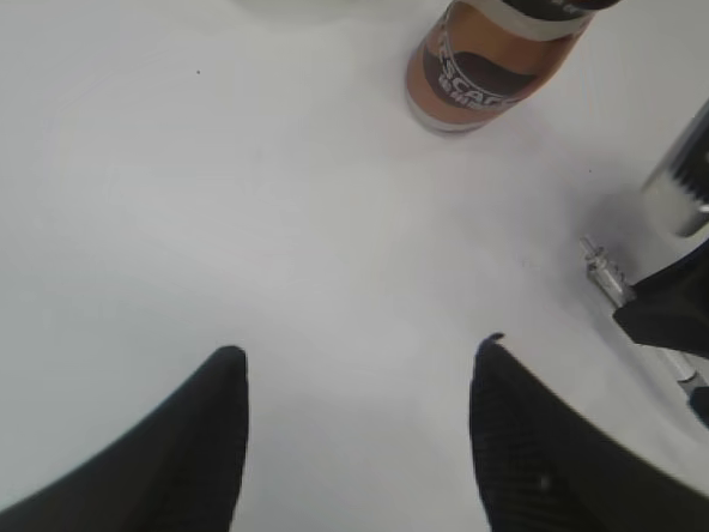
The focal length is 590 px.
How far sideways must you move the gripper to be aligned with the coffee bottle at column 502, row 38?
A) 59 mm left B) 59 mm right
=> B
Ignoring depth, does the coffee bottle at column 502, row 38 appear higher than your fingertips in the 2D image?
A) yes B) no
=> A
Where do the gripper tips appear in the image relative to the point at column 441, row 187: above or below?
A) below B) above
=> A
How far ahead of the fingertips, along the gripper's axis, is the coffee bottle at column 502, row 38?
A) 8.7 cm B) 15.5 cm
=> B
